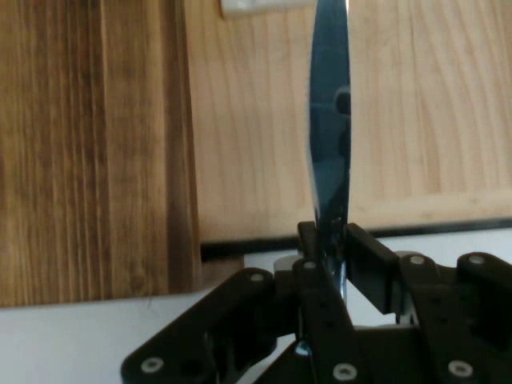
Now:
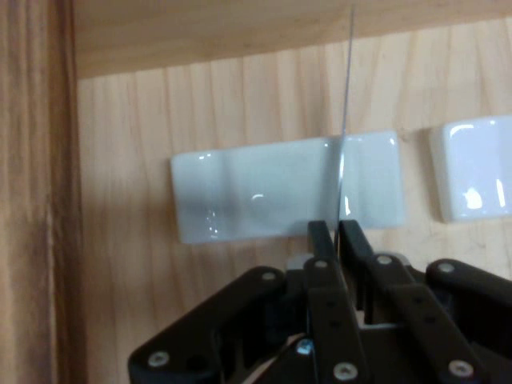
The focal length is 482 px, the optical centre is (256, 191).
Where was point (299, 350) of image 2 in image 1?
on the gripper
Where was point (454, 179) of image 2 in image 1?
out of view
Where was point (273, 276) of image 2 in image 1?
on the gripper
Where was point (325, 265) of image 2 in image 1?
on the gripper
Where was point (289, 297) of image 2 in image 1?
moved
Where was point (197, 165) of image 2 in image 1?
out of view
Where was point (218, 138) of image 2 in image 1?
out of view
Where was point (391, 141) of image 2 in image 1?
out of view
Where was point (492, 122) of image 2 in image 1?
out of view
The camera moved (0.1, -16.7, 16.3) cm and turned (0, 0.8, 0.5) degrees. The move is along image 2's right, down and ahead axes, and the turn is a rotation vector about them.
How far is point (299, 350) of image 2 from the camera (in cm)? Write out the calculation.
In image 1: it moves with the camera, so can't triangulate
Depth by eye ≈ 11.1 cm
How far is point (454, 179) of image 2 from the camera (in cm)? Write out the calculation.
In image 1: out of view, so can't triangulate
Depth by eye ≈ 20.9 cm
